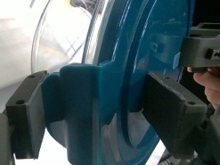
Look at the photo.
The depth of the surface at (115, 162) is 10.8 cm.
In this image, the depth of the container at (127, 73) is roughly 9.8 cm.
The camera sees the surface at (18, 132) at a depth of 7.3 cm.
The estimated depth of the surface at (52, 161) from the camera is 28.6 cm.
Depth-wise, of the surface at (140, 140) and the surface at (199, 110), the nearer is the surface at (199, 110).
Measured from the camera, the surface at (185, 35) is 17.6 cm away.
